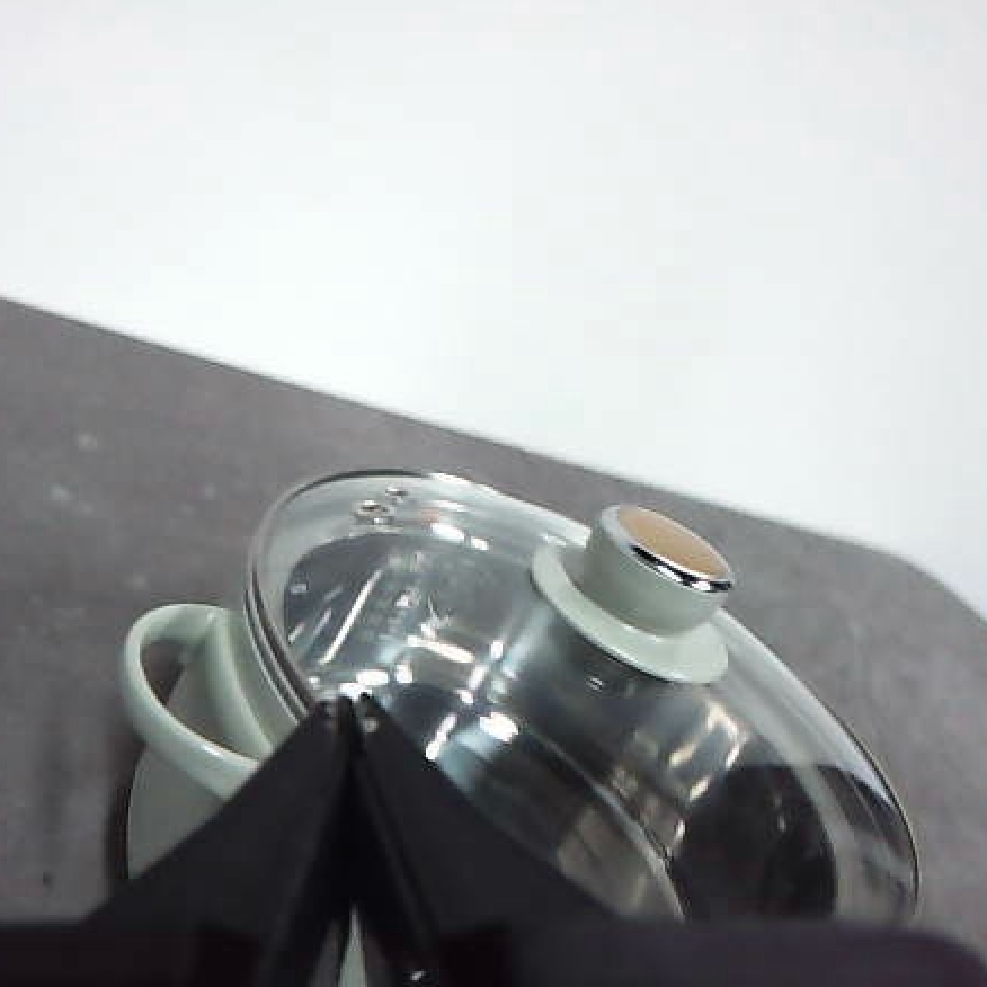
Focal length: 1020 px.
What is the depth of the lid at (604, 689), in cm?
33.5
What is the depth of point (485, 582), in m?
0.425
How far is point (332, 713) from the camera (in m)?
0.122
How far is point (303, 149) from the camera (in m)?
0.753
